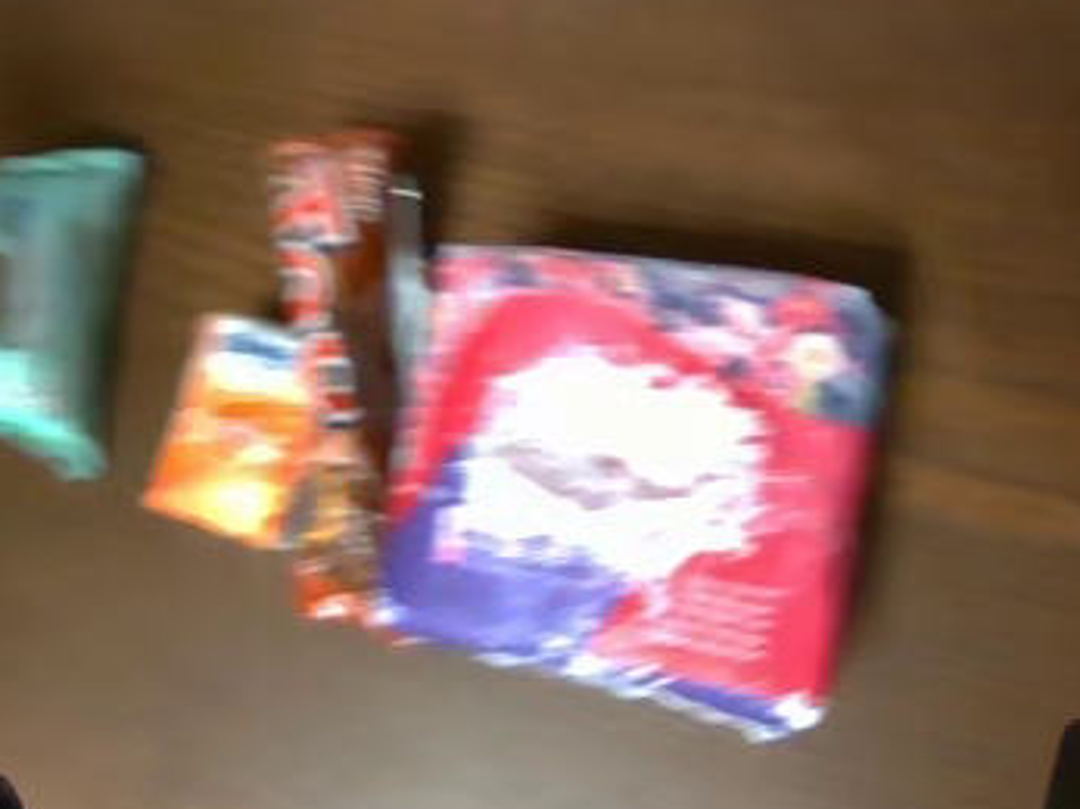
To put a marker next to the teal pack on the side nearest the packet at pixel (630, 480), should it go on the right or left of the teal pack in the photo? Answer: right
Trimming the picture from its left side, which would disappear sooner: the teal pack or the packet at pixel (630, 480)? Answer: the teal pack
